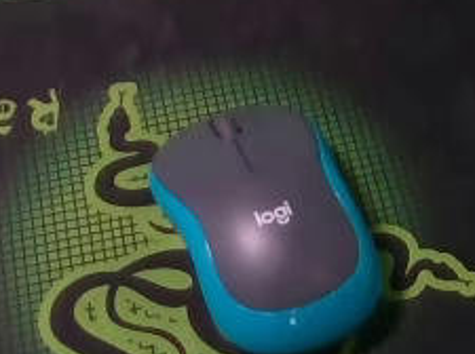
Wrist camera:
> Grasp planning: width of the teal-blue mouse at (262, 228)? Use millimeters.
Approx. 50 mm.
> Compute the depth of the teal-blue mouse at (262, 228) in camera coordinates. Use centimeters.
Approx. 36.2 cm.
